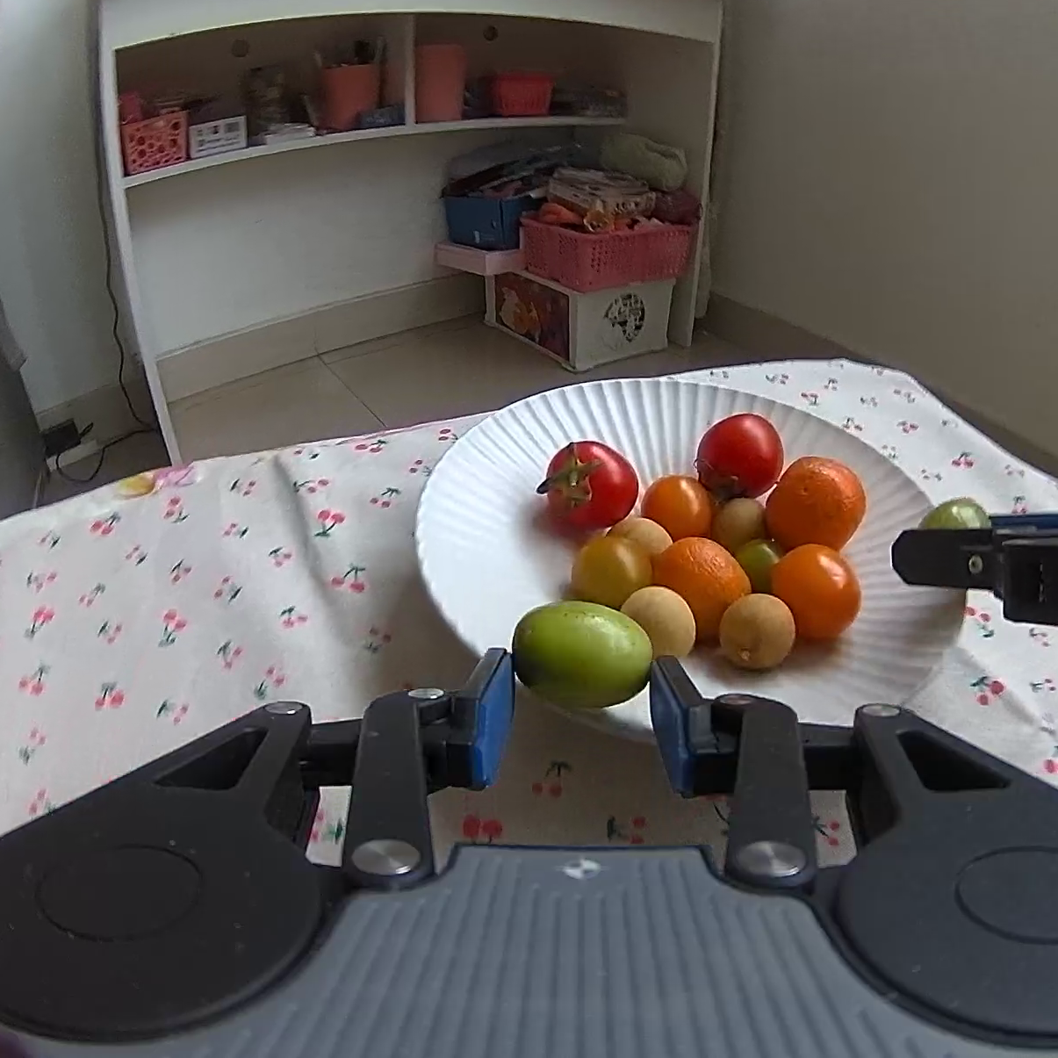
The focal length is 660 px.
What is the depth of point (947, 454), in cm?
36.0
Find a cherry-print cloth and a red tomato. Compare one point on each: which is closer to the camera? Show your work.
Cherry-print cloth: pixel (75, 639), depth ~ 21.5 cm
Red tomato: pixel (593, 485), depth ~ 24.9 cm
Comparison: 21.5 < 24.9
Closer to the camera: cherry-print cloth
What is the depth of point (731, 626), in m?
0.21
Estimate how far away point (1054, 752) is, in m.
0.20
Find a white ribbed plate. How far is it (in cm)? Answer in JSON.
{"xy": [491, 560], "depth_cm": 23.4}
